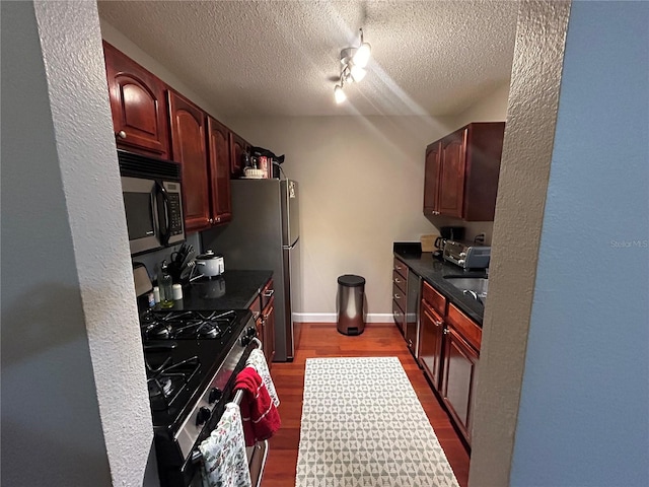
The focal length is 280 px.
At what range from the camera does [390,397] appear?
7.15ft

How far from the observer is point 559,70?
0.43 meters

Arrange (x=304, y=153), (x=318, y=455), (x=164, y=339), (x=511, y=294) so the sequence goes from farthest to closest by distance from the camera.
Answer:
(x=304, y=153)
(x=318, y=455)
(x=164, y=339)
(x=511, y=294)

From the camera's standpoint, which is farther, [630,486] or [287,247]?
[287,247]

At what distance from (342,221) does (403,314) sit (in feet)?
4.09

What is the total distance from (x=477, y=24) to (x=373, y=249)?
89.2 inches

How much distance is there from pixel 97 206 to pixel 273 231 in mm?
1995

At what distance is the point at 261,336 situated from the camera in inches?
79.0

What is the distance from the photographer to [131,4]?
4.41 feet

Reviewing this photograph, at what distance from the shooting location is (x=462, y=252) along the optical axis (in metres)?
2.44

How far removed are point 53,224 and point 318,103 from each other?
272cm

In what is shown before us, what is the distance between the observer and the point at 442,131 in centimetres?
318

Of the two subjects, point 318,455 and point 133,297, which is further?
point 318,455

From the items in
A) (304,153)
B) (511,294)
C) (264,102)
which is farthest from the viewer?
(304,153)

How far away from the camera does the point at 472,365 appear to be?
62.0 inches

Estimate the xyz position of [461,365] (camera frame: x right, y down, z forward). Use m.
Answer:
(0.84, 0.74, 1.70)

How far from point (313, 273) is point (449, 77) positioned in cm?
237

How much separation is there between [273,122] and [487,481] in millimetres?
3294

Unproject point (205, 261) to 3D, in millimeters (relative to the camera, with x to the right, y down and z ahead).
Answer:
(-935, 139, 2191)

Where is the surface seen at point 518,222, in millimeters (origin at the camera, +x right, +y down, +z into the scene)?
(356, -38, 512)

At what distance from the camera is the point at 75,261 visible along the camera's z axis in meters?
0.43

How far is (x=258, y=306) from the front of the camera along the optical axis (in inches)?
78.7

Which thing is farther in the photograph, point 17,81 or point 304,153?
point 304,153
